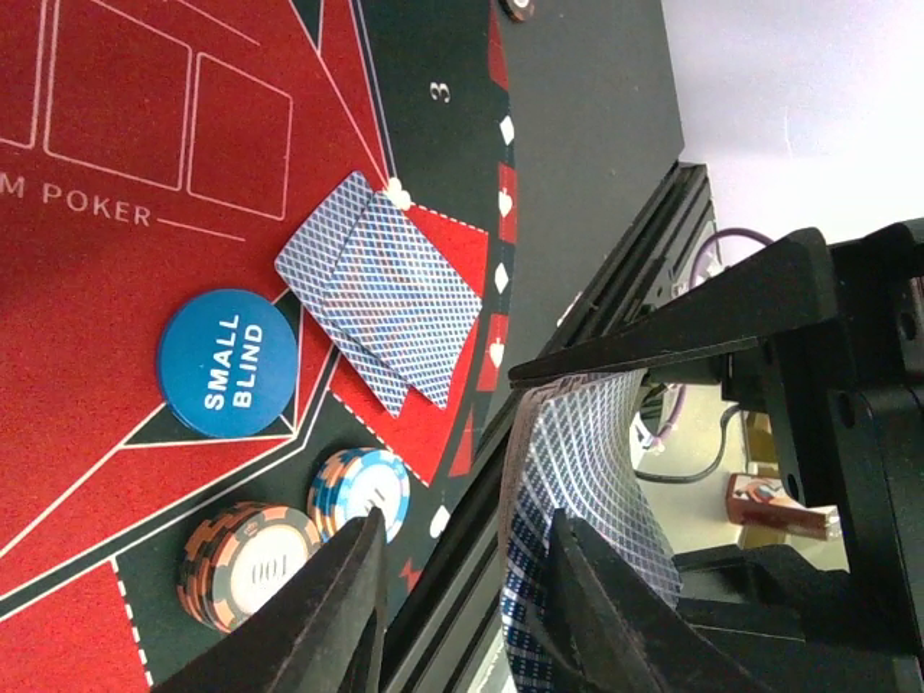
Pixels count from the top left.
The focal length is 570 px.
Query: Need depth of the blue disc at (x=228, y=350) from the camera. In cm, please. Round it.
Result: roughly 18 cm
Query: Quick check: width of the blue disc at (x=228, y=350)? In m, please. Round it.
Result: roughly 0.05 m
